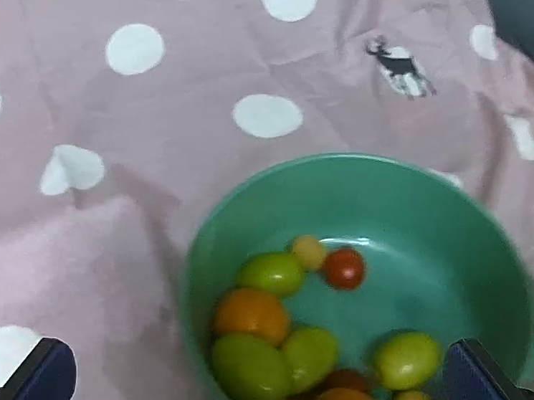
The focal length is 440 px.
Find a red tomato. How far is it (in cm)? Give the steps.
Pixel: (344, 269)
Edge pixels: (334, 288), (354, 249)
Apparent span = sqrt((354 - 334)^2 + (288 - 249)^2) = 44 px
Physical span: about 3.0 cm
Distance = focal length * physical span / apparent span = 440 * 3.0 / 44 = 30.0 cm
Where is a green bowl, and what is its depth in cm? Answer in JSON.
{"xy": [444, 283], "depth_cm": 30.6}
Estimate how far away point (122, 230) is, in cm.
31.1
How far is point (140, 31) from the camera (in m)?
0.484
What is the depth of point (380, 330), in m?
0.293
